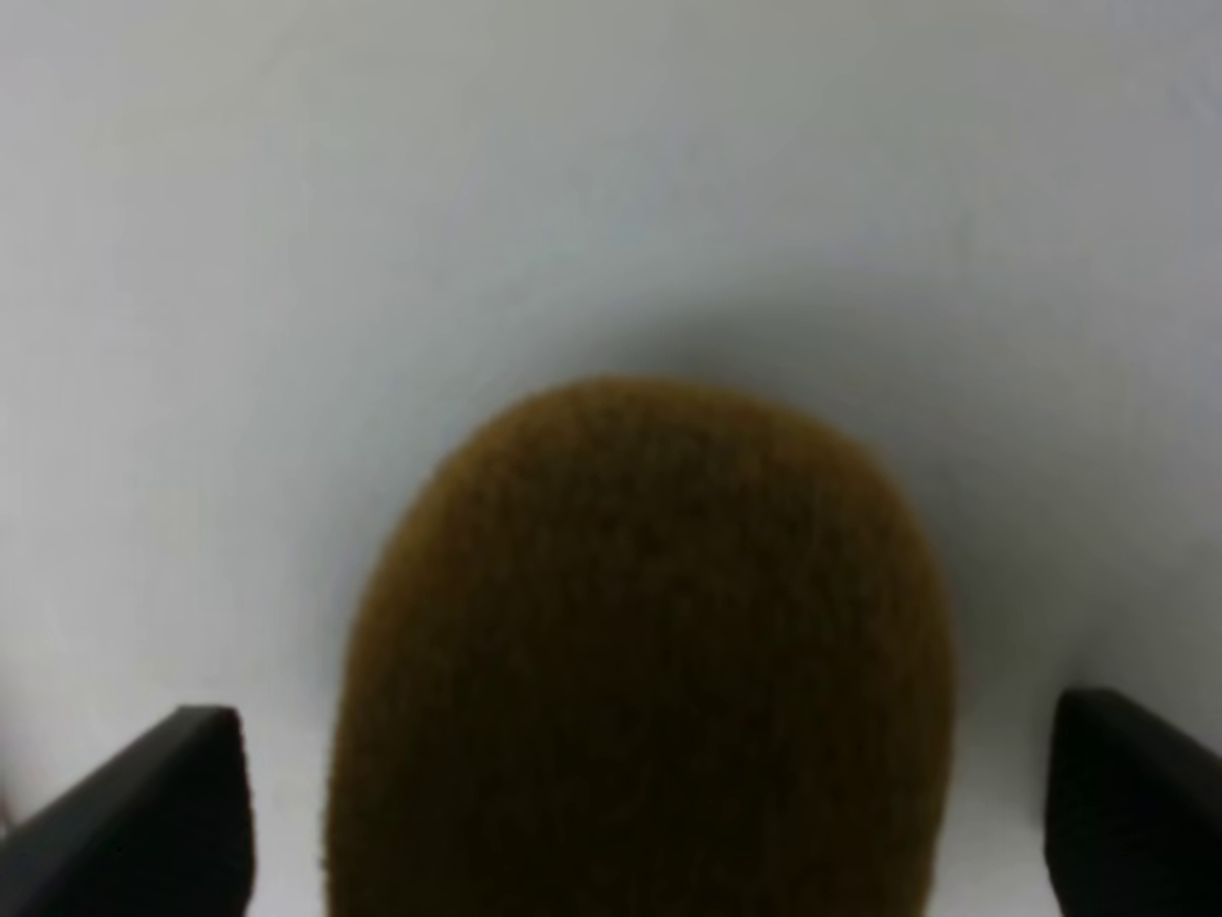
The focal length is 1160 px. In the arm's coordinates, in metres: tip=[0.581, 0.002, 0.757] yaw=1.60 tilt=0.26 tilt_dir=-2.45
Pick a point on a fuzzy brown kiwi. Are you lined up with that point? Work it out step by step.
Fuzzy brown kiwi: pixel (652, 677)
Where the gripper would land: (639, 752)
Gap right in the picture: about 0.002 m
Gap up in the picture: about 0.012 m
Picture right, in the arm's axes = (cos(yaw), sin(yaw)) = (cos(1.60), sin(1.60)) = (-0.029, 1.000)
Picture up, in the arm's axes = (-sin(yaw), cos(yaw)) = (-1.000, -0.029)
Move = gap right * picture right + gap up * picture up = 0.002 * (-0.029, 1.000) + 0.012 * (-1.000, -0.029) = (-0.012, 0.002) m
Target = tip + move = (0.581, 0.002) + (-0.012, 0.002) = (0.569, 0.004) m
Length of the move = sqrt((-0.012)^2 + 0.002^2) = 0.012 m
Lined up (within 0.02 m)? 0.012 < 0.02, so yes
